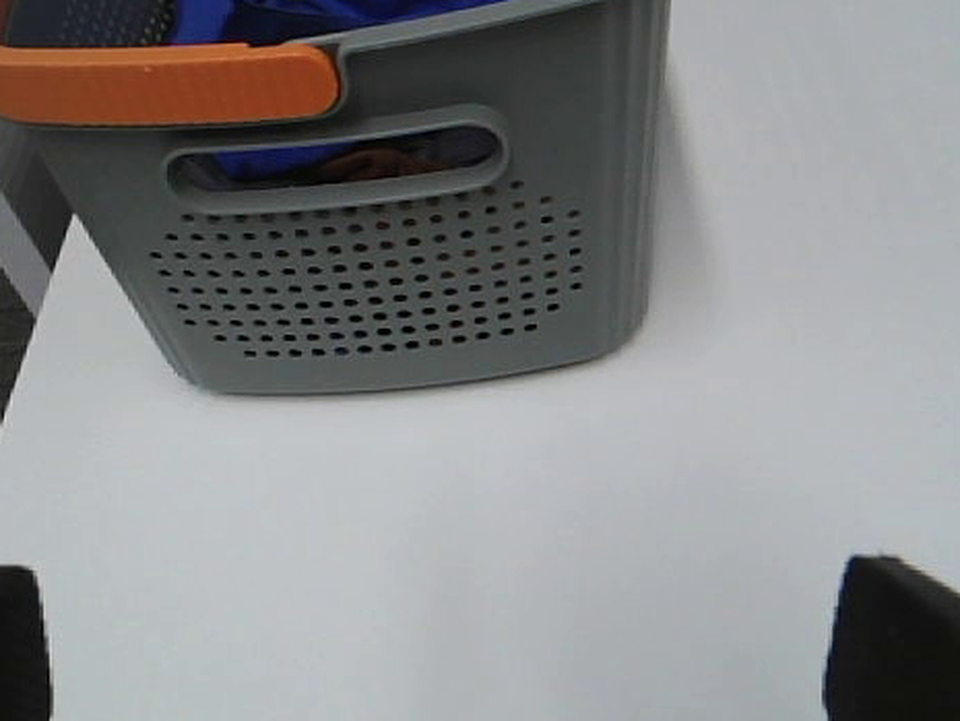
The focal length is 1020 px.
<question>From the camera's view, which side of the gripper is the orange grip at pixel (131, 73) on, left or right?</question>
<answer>Left.</answer>
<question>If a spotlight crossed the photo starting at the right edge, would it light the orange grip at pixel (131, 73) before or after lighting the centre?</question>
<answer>After.</answer>
